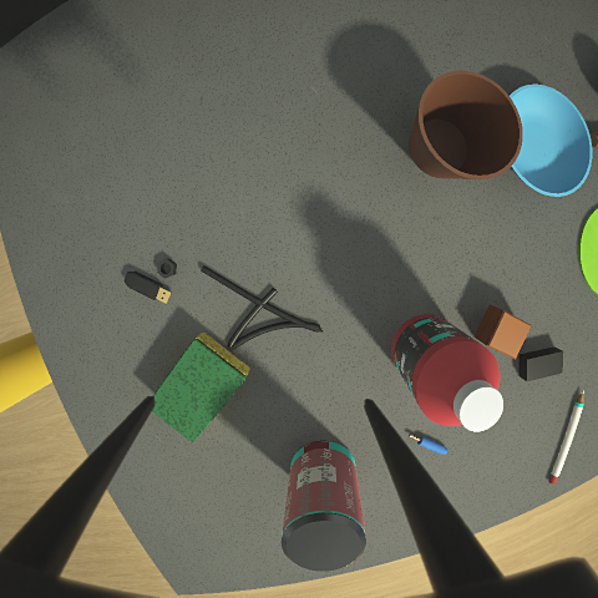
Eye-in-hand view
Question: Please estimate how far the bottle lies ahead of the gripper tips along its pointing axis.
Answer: 3.9 inches.

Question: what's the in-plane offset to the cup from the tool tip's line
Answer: Right by 6.8 inches / up by 5.7 inches.

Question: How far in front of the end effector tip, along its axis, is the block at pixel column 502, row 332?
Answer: 6.8 inches.

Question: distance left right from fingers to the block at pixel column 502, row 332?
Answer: Right by 8.0 inches.

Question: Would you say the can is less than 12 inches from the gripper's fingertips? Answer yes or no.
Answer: Yes.

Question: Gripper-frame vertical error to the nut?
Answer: Up by 0.4 inches.

